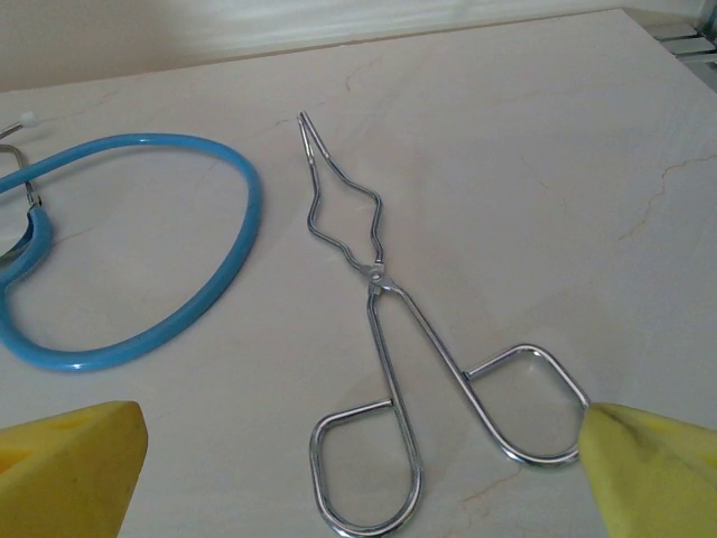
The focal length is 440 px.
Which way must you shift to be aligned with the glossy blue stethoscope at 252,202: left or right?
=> left
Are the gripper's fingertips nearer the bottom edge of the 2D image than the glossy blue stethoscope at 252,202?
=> yes
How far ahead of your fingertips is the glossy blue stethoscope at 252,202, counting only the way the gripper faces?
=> 18.0 centimeters
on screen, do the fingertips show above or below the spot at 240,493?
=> above
